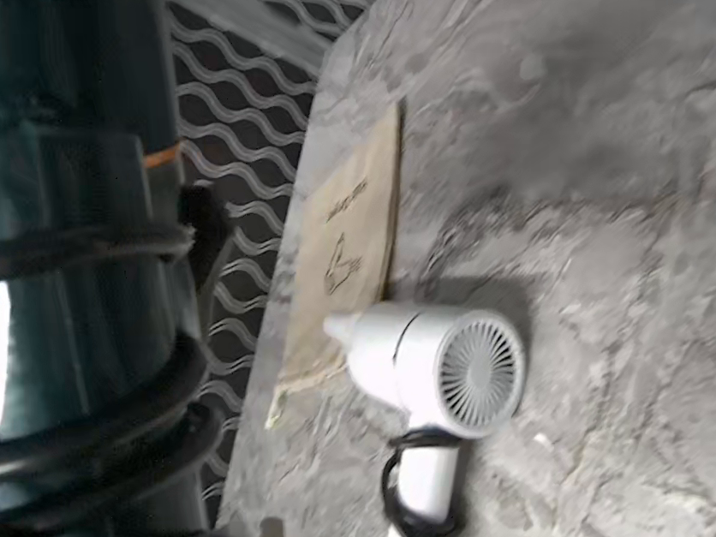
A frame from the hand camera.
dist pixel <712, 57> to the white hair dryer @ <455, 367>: 0.201 m
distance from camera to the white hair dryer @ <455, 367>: 0.313 m
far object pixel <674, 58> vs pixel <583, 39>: Pixel <583, 39>
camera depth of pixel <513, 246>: 0.375 m
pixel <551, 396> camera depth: 0.309 m
